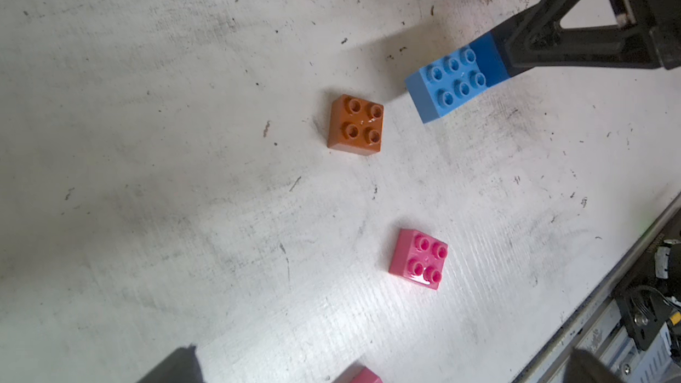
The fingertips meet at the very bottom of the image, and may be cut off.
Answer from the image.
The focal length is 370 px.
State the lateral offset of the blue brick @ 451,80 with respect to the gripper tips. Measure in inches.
Right: 1.9in
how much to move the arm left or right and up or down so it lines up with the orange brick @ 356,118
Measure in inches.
Left: 0.6in and up: 0.1in
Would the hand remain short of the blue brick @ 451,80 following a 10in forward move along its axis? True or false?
False
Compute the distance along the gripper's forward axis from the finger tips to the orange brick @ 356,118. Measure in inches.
Approx. 6.6in
